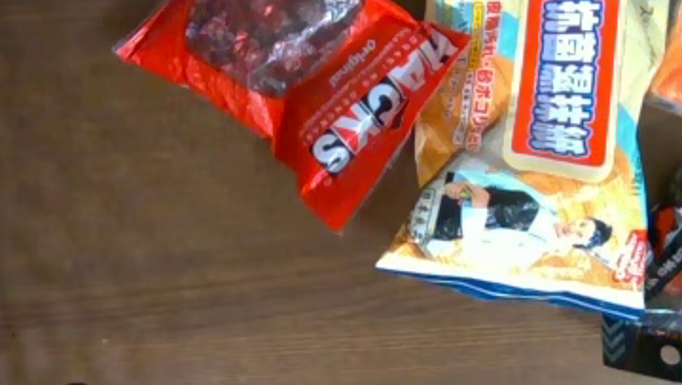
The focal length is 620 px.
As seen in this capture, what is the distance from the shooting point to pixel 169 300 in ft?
1.15

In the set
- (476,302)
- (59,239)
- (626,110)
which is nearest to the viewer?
(626,110)

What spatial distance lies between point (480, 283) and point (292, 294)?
106 mm

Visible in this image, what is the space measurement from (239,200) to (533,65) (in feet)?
0.56

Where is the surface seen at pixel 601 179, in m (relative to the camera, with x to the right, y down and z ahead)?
(0.119, -0.006, 0.269)

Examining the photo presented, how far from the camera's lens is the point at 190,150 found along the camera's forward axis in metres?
0.35

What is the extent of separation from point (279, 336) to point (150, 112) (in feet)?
0.47

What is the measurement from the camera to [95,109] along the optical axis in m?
0.35

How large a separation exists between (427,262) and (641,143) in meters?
0.14

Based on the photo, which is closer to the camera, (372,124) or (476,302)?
(372,124)

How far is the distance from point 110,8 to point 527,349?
295 mm

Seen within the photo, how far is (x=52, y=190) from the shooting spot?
35.8 centimetres

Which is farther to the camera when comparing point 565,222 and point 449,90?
point 449,90

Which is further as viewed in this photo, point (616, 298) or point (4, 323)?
point (4, 323)

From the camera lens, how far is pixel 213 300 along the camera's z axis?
0.35 metres

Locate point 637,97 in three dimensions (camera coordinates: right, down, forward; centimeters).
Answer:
(13.9, -4.5, 27.6)

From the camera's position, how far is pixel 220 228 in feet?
1.14

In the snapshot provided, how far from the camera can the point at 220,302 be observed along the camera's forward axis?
1.136 feet

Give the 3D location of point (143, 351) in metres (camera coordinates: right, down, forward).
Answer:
(-0.108, 0.088, 0.352)

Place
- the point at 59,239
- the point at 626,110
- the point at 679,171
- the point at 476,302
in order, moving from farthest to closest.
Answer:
the point at 59,239 → the point at 476,302 → the point at 679,171 → the point at 626,110

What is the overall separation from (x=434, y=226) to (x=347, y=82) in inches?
3.28

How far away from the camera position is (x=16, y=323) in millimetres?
361

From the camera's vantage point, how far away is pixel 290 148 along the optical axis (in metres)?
0.31
